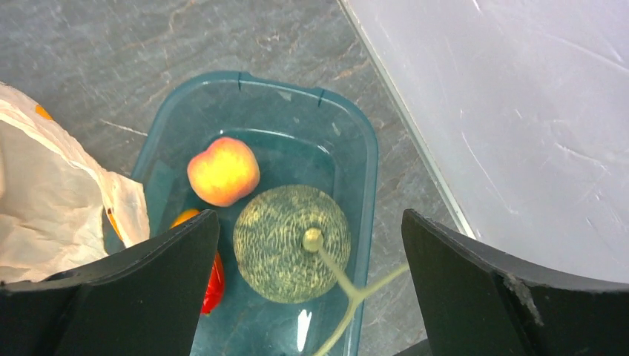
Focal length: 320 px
Prompt: quick check: the teal tray or the peach-coloured fruit at <223, 170> closer to cam?
Response: The peach-coloured fruit is closer to the camera.

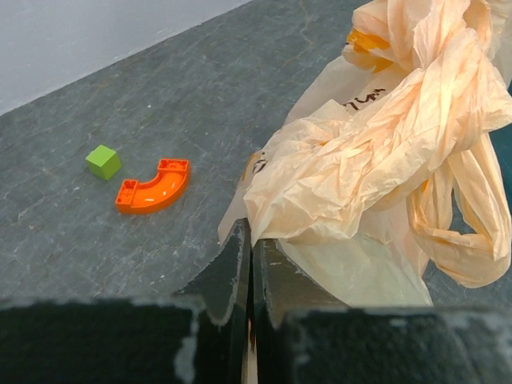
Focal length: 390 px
Prompt: quick check: the green block or the bag at <379, 149> closer to cam?
Response: The bag is closer to the camera.

